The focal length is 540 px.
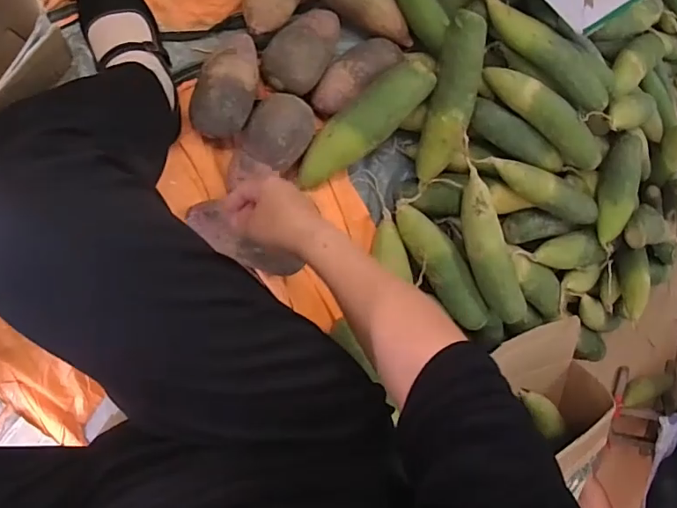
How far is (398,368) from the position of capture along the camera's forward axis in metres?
0.382

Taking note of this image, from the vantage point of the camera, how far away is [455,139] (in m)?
0.707

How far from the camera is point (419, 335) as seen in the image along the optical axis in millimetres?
380

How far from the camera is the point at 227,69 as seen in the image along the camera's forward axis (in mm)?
605

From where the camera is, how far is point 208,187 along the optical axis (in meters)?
0.684

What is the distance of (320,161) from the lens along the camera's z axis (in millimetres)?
697

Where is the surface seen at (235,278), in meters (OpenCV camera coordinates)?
(-0.072, 0.018, 0.375)

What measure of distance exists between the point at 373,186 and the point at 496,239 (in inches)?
7.38

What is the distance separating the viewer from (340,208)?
746 mm

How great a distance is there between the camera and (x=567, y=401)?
0.917m

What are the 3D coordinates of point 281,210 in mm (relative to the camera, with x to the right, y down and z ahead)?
(-51, -38, 484)

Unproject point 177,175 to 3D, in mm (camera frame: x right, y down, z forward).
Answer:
(-204, -104, 671)

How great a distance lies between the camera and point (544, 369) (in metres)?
0.882
